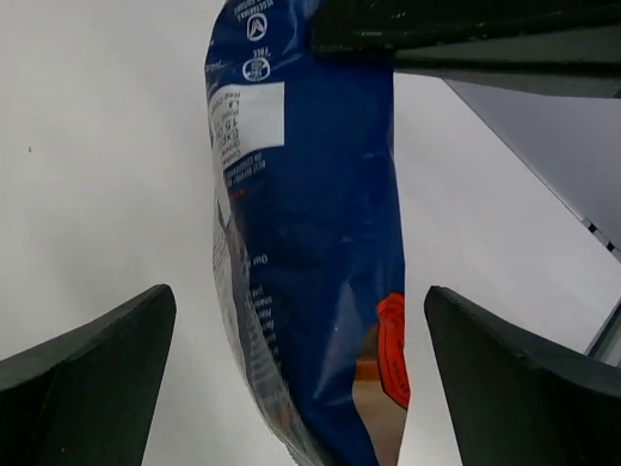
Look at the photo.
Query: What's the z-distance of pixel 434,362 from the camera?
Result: Roughly 37.1 cm from the viewpoint.
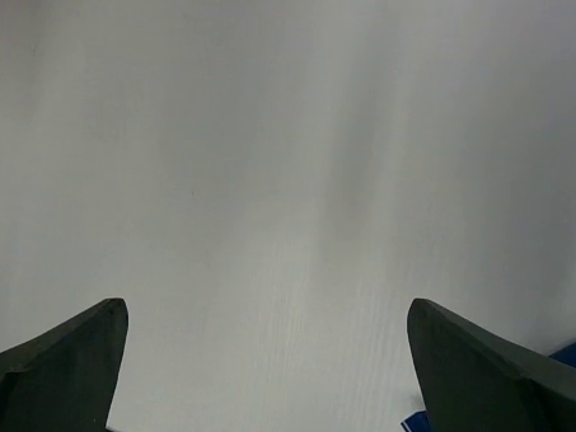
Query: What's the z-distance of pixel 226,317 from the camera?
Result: Roughly 37.7 cm from the viewpoint.
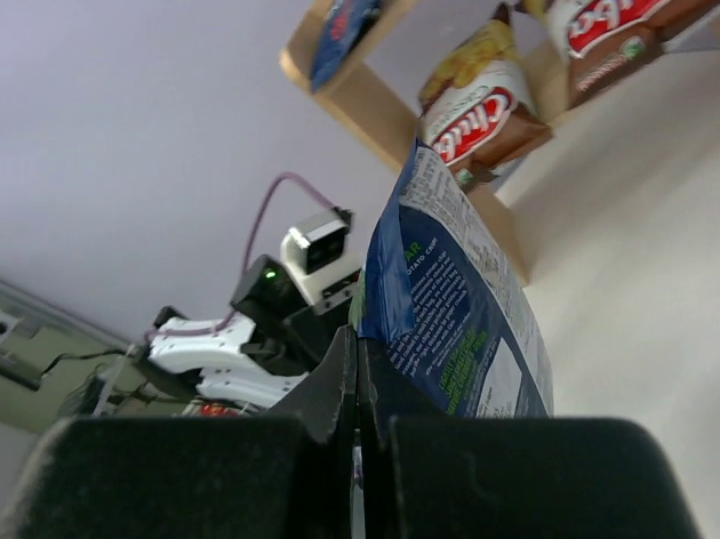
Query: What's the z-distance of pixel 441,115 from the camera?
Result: Roughly 56.2 cm from the viewpoint.
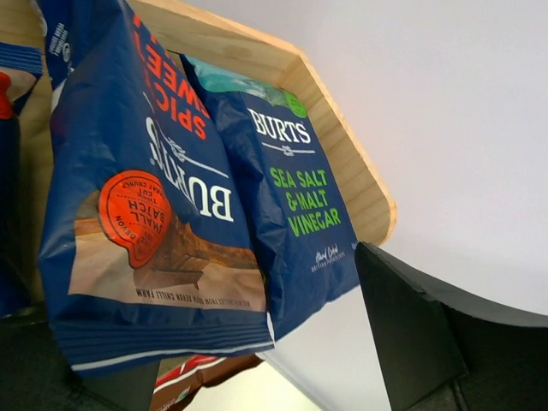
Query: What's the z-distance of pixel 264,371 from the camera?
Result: Roughly 68.0 cm from the viewpoint.
